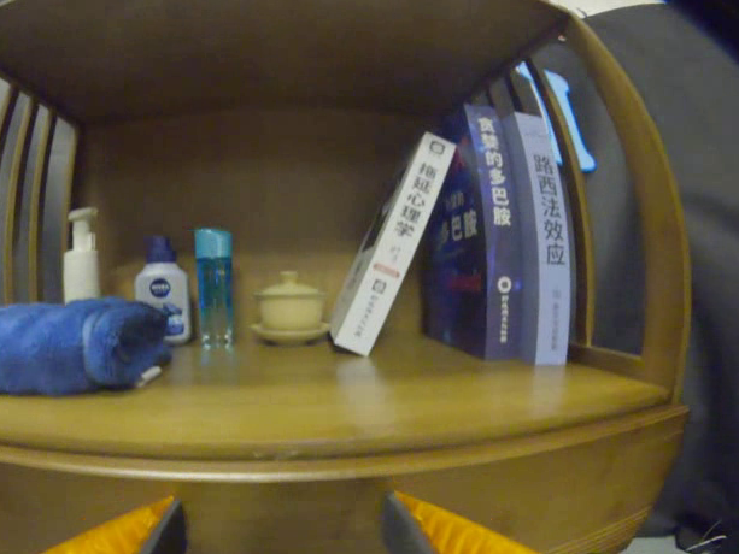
* **closer one (the rolled blue towel at (44, 347), the lidded cup at (291, 307)):** the rolled blue towel
* **lens-to-pump bottle at (80, 254) distance:** 35.2 centimetres
* **straight-line distance the surface at (246, 553) to the lidded cup at (291, 307):** 27.9 centimetres
* **the white bottle at (164, 289) z-depth:** 38.2 centimetres
* **proximity winner the surface at (154, 524) vs the surface at (487, 133):** the surface at (154, 524)
* **the surface at (322, 234) vs the surface at (458, 175) nearer:** the surface at (458, 175)
